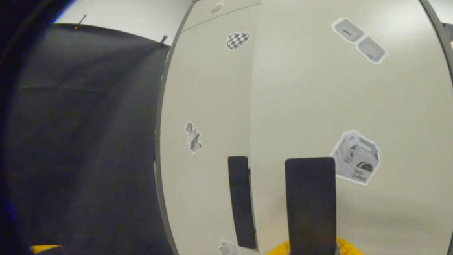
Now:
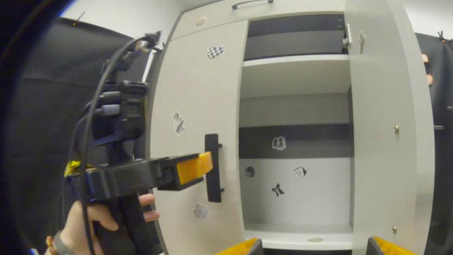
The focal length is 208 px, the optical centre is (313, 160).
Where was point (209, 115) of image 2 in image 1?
[233, 125]
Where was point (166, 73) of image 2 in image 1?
[176, 71]
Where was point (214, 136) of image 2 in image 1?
[241, 159]
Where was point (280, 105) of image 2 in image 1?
hidden
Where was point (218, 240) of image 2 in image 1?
out of view
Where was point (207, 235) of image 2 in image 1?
out of view
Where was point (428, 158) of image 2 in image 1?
moved
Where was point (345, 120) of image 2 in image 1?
hidden
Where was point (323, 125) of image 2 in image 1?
hidden
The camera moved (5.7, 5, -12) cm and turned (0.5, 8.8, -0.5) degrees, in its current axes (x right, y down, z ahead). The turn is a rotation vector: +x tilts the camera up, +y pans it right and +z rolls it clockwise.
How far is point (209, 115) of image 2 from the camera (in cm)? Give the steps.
Same point in image 1: (233, 125)
Lens distortion: too large to triangulate
Depth ≈ 39.3 cm
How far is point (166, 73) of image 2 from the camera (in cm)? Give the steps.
Same point in image 1: (176, 71)
Lens distortion: too large to triangulate
Depth ≈ 39.9 cm
